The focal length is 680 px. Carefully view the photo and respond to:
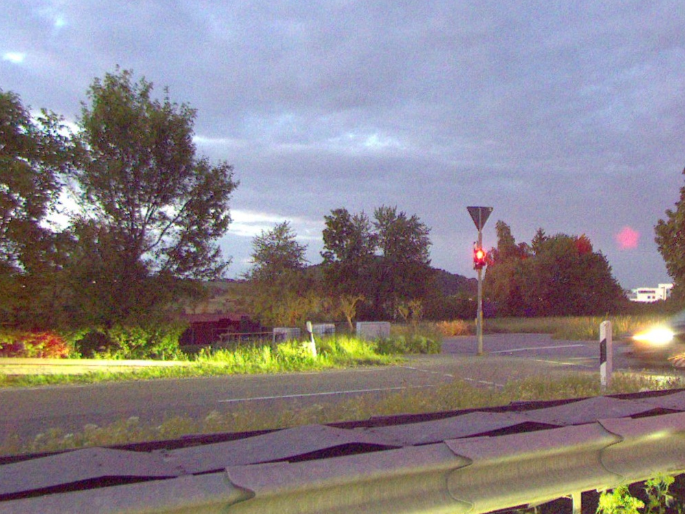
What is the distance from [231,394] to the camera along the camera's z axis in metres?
11.2

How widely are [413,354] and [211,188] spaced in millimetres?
7260

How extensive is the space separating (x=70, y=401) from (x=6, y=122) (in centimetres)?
738

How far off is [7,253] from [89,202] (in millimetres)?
2506

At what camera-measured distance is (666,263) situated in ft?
128

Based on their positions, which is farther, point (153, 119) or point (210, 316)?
point (210, 316)

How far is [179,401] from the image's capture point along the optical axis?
34.1 feet

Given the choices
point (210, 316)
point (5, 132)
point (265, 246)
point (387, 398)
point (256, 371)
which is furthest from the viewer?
point (265, 246)

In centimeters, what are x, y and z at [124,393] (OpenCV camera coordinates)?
(-365, 222, 1163)

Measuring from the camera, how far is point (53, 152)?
52.7 feet

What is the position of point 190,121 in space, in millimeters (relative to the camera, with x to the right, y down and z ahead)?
(-3746, -3229, 17352)

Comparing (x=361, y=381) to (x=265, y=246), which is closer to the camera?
(x=361, y=381)

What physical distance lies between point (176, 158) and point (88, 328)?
178 inches

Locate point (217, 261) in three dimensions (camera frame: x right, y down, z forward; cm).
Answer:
(-345, 13, 1918)

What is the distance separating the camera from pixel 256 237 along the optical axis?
7571cm

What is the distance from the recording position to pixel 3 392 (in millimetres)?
12008

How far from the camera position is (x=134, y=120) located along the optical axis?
17.4 meters

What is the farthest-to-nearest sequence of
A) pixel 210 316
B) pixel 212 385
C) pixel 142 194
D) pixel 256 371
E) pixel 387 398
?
pixel 210 316 → pixel 142 194 → pixel 256 371 → pixel 212 385 → pixel 387 398

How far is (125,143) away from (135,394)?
286 inches

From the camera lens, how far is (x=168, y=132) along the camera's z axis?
1707cm

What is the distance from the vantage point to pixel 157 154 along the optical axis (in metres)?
16.9

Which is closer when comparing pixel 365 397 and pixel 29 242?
pixel 365 397

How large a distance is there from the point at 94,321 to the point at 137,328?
1.04 metres
